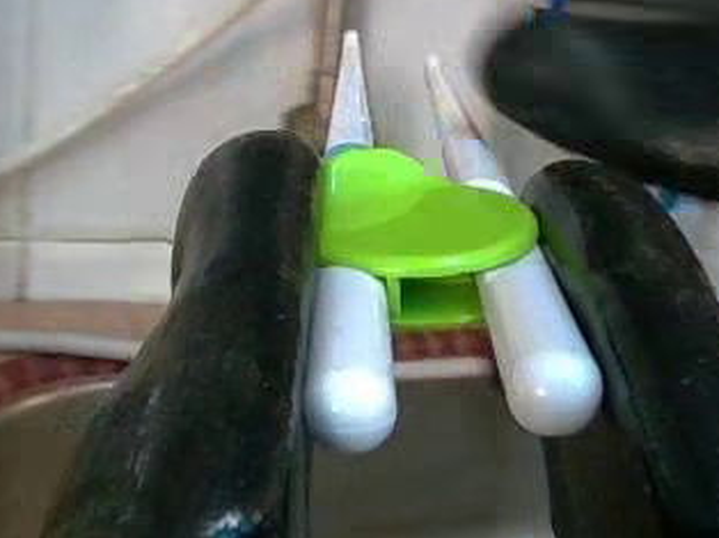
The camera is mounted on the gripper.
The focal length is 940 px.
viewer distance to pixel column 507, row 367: 7.8 centimeters
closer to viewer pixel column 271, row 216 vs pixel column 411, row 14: Pixel column 271, row 216
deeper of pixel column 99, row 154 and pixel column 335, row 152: Pixel column 99, row 154
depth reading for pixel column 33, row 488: 44.0 centimeters
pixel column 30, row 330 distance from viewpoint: 49.0 centimeters
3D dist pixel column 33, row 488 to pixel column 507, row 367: 40.8 centimeters
